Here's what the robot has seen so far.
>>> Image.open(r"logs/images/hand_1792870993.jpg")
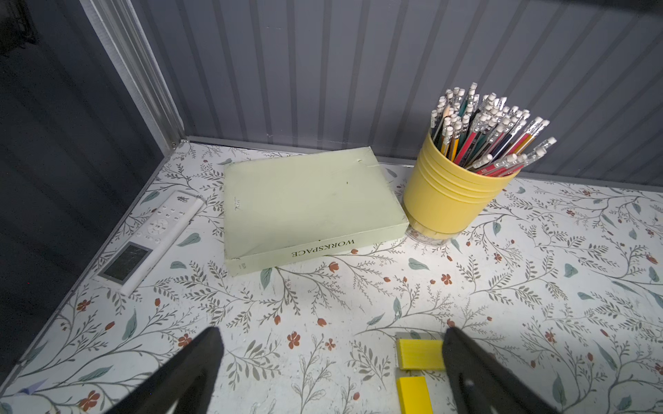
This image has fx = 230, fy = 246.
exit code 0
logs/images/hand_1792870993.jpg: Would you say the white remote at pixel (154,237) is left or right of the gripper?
left
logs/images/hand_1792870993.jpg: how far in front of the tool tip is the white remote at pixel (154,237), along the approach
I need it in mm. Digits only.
216
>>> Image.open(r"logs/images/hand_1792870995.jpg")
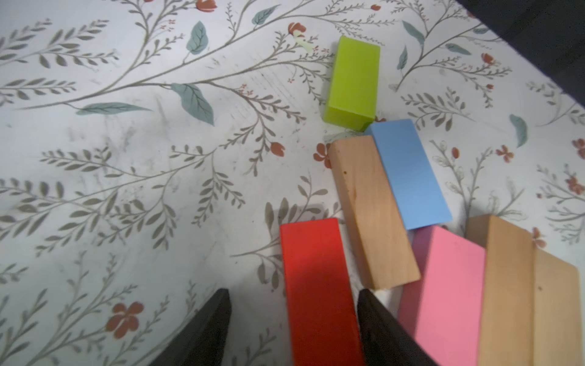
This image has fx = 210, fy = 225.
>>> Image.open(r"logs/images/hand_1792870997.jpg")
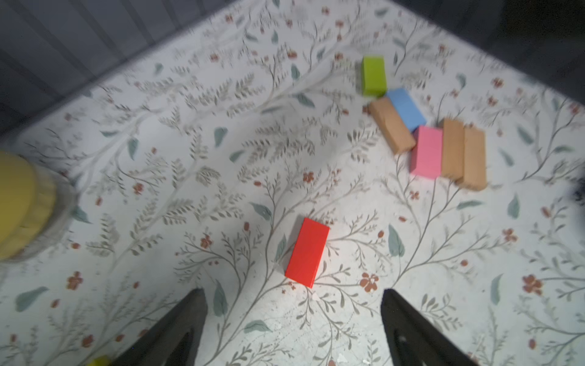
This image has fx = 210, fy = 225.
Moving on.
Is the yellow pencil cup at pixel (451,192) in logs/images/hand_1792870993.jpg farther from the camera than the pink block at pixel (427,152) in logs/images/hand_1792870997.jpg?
yes
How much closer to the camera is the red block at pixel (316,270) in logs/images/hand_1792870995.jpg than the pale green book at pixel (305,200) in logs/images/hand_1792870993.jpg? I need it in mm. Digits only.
274
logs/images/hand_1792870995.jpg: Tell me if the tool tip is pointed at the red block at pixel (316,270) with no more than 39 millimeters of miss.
yes
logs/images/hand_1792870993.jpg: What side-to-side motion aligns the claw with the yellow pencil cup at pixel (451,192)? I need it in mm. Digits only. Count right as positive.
+152
